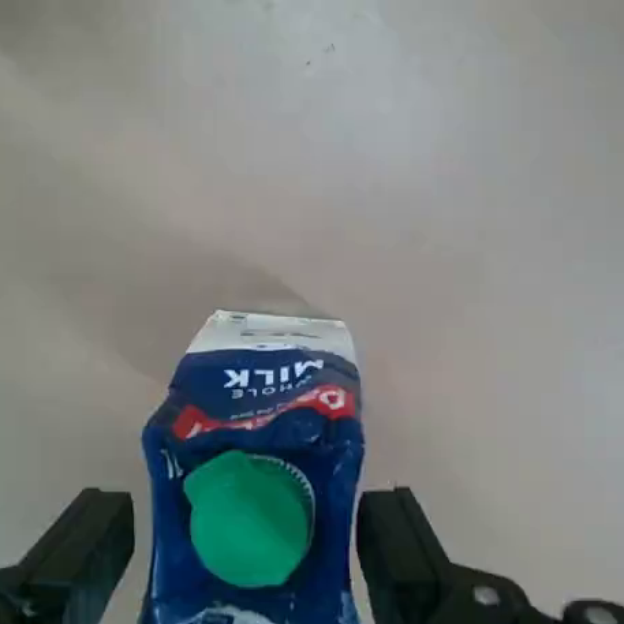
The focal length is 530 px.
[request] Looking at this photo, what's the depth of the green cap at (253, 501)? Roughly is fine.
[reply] Approx. 5 in.
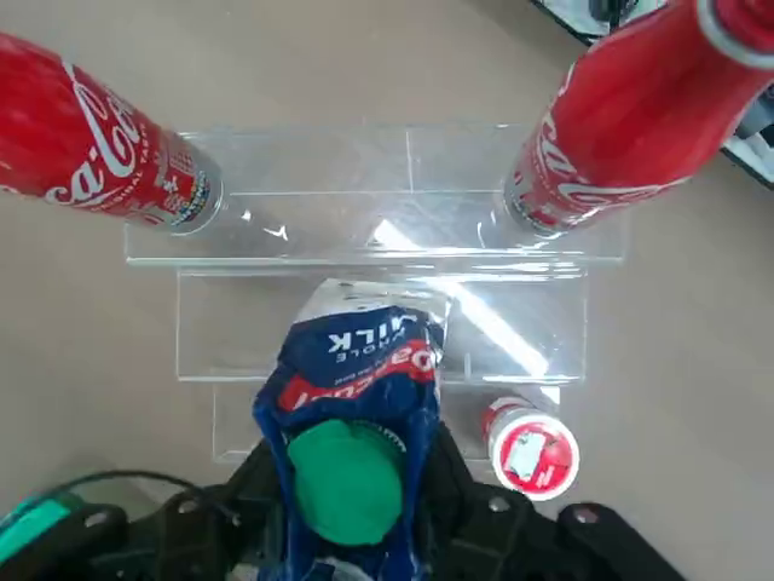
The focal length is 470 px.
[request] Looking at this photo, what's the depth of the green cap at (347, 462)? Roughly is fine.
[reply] Approx. 4 in.
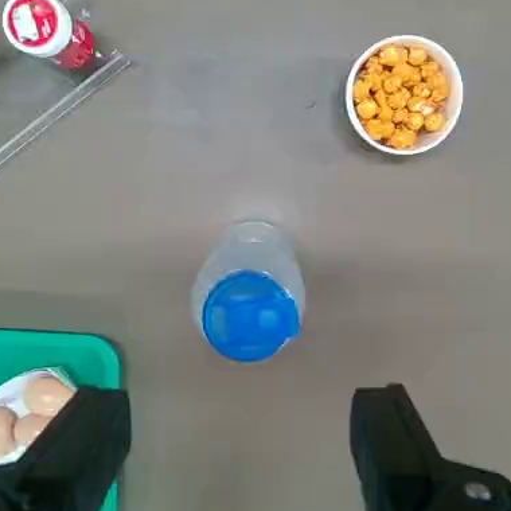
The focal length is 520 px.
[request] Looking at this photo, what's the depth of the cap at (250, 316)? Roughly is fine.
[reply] Approx. 14 in.
